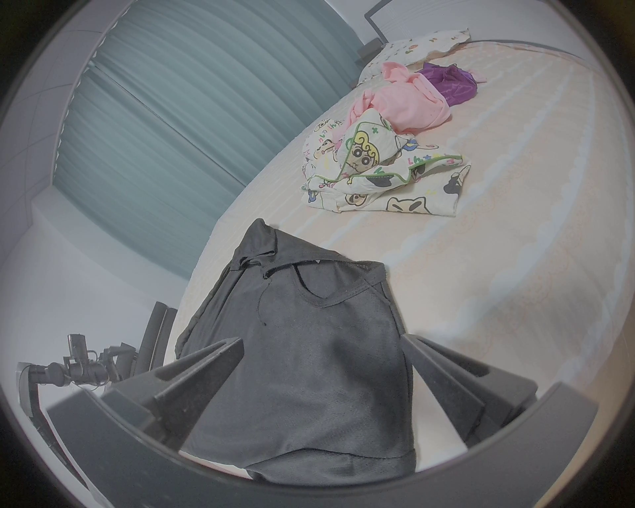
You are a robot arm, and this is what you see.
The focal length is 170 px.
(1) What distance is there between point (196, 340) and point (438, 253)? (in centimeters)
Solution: ~46.3 centimeters.
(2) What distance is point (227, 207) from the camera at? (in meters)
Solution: ~1.602 meters.
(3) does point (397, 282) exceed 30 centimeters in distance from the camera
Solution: Nope.
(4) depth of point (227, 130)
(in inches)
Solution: ~45.3 inches.
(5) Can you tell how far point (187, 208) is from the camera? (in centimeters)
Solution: ~148.8 centimeters.
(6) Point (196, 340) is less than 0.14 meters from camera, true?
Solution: Nope.
